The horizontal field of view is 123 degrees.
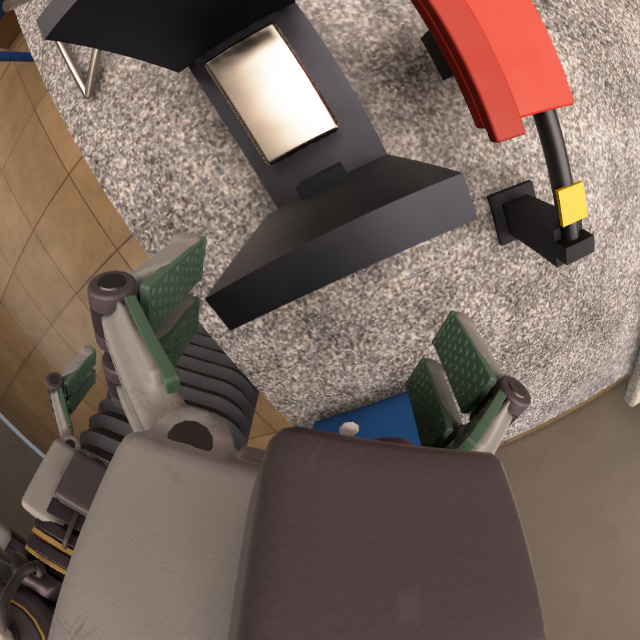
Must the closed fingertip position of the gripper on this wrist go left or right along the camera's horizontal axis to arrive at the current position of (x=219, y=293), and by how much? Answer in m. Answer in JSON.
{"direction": "left", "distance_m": 0.044}

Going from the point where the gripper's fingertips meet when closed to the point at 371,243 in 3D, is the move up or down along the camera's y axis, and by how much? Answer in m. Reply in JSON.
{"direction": "up", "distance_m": 0.030}

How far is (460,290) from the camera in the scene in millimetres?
331

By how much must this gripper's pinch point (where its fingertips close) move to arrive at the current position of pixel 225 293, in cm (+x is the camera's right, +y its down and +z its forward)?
(-4.1, -1.2, -1.0)

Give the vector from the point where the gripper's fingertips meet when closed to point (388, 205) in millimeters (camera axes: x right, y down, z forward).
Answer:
(26, -43, -33)

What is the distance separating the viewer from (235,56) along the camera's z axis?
0.14 metres

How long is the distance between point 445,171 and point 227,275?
0.362 ft

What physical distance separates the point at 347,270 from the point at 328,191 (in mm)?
103

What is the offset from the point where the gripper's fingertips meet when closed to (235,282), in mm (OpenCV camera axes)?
(-36, -16, -13)

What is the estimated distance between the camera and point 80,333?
4.513ft

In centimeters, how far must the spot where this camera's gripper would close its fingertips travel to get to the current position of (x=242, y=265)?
4.6

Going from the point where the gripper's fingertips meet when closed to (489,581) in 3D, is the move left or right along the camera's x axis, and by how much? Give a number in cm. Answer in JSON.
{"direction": "right", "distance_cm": 1.7}

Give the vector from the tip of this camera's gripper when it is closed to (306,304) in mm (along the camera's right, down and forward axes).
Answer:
(-16, -18, 213)

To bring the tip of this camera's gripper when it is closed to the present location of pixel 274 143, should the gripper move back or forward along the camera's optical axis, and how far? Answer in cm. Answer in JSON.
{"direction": "forward", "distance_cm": 4.7}

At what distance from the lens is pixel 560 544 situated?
3.456 feet

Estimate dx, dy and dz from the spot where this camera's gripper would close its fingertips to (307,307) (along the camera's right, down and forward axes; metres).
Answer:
(-0.014, -0.015, 0.215)

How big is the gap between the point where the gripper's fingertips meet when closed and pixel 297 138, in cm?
13.5

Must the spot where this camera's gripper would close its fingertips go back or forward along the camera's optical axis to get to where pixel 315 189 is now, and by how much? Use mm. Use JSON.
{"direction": "forward", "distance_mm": 75}

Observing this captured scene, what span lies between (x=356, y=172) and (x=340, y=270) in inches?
5.28

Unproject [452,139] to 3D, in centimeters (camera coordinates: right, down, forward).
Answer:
(13.1, -17.8, 23.8)
